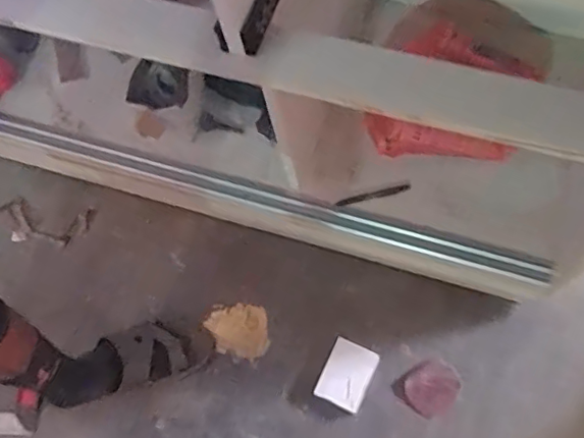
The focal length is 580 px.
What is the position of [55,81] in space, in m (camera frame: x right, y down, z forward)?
(-0.479, -0.279, 1.203)

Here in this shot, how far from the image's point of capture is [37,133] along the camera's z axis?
1166 millimetres

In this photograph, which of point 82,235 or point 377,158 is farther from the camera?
point 82,235

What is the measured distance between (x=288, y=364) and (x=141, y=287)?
332 mm

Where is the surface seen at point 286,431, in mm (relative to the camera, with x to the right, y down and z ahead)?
(-8, 373, 1014)

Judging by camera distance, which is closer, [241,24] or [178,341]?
[241,24]

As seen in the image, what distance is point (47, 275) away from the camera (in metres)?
1.206

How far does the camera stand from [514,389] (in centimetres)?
100.9

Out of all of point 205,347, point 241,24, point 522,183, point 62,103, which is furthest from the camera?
point 62,103

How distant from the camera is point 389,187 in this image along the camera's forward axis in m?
1.048

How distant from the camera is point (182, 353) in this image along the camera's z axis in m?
1.075

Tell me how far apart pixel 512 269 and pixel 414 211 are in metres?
0.199

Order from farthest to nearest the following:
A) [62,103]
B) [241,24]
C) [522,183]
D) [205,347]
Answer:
1. [62,103]
2. [205,347]
3. [522,183]
4. [241,24]

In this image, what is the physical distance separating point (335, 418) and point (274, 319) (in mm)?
214

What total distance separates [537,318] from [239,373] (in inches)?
22.67

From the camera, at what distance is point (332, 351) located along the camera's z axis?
3.465ft

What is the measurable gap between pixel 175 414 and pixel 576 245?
2.492 feet

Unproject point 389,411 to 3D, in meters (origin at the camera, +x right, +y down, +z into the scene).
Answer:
(0.172, 0.338, 1.005)

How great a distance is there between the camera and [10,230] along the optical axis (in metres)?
1.233

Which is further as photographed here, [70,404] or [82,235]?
[82,235]

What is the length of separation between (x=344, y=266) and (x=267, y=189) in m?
0.215

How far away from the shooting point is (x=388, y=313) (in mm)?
1075

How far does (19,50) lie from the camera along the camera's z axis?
1227 millimetres
